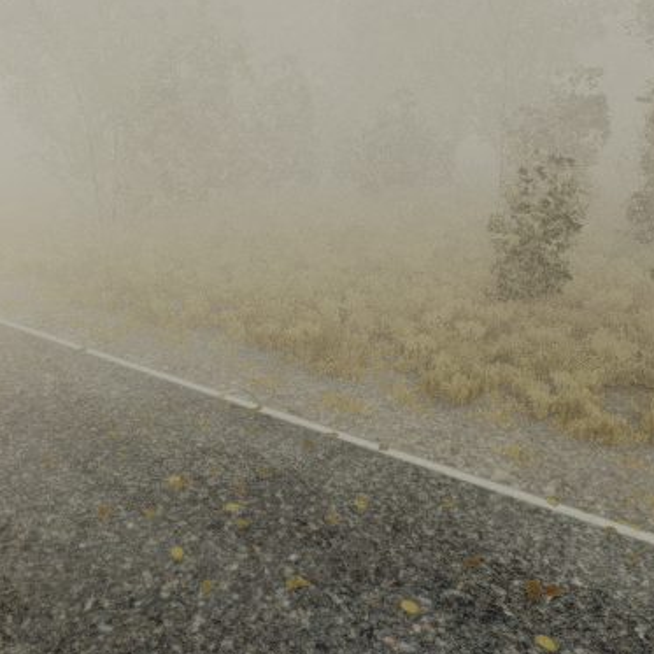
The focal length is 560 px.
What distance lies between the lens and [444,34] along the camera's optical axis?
25.2 m

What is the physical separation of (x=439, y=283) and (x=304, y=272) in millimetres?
3286

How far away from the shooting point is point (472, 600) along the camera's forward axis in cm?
482

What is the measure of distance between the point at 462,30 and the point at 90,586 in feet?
104

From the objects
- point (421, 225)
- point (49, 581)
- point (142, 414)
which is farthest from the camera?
point (421, 225)

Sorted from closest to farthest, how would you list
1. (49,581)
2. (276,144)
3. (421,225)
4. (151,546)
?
(49,581)
(151,546)
(421,225)
(276,144)

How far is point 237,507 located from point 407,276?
9.27 m

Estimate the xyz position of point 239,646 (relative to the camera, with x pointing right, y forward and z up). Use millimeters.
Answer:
(-673, 4324, -2396)

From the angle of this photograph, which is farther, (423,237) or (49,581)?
(423,237)

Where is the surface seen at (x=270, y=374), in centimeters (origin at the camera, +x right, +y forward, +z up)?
(-92, 902, -74)

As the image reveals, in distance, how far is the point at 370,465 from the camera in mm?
6610

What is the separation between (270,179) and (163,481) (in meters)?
21.7

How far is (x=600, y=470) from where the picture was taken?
690cm

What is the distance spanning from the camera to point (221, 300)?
12227 millimetres

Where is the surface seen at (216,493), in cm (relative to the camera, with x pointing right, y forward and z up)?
(-119, 599, -176)

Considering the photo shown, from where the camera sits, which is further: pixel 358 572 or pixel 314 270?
pixel 314 270

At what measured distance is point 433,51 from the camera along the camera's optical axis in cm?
2670

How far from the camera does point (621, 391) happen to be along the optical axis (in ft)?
29.0

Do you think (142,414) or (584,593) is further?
(142,414)

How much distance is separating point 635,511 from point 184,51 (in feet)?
65.6

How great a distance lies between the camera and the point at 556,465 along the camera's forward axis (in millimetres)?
6982

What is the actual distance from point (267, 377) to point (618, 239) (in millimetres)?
12554

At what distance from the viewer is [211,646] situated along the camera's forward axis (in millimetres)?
4315
